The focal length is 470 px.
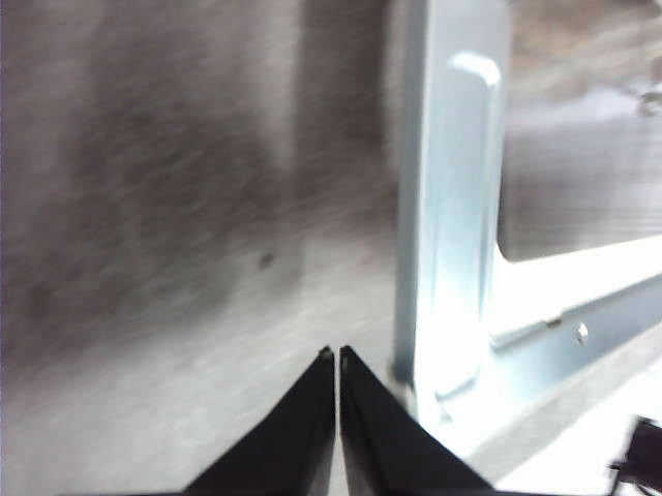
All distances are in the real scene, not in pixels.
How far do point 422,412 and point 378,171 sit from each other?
0.078m

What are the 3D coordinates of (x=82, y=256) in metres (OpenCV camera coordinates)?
(-0.056, 0.002, 0.103)

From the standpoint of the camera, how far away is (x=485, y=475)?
0.273 metres

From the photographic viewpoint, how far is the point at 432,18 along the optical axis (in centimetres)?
13.0

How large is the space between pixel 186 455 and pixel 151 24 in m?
0.111

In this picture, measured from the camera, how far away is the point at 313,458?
0.079m

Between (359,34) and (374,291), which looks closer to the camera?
(359,34)

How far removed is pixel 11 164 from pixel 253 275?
6.2 centimetres

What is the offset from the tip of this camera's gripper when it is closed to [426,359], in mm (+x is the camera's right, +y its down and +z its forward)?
(25, 4, 18)

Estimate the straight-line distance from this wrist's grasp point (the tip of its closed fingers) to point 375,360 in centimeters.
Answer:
5.8

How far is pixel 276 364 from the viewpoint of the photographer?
0.146m

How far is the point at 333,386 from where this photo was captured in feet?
0.324

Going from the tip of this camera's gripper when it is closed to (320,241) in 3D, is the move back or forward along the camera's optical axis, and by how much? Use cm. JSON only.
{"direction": "forward", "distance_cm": 2.3}

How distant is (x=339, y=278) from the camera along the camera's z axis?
0.156 m

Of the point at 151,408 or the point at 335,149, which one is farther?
the point at 335,149

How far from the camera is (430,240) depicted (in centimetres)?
13.7

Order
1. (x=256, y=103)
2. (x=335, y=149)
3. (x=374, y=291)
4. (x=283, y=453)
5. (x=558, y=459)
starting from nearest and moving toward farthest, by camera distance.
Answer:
1. (x=283, y=453)
2. (x=256, y=103)
3. (x=335, y=149)
4. (x=374, y=291)
5. (x=558, y=459)

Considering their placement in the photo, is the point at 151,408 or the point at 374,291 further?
the point at 374,291

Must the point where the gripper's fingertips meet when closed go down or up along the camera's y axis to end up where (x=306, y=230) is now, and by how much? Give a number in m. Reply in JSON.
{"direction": "up", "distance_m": 0.035}

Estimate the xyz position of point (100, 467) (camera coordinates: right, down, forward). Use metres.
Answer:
(-0.059, 0.054, 0.117)

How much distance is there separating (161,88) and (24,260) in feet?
0.153

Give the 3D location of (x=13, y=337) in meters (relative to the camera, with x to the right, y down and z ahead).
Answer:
(-0.067, 0.018, 0.098)

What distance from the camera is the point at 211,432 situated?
13.6cm

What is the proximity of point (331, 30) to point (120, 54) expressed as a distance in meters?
0.058

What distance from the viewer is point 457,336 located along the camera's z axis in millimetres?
152

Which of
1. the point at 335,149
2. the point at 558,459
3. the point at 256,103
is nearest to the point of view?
the point at 256,103

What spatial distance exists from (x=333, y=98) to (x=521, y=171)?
4.47 inches
